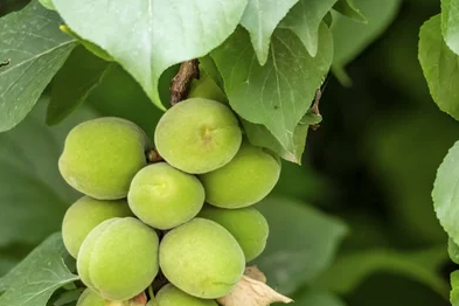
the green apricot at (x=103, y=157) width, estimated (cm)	3
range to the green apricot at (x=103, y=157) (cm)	48
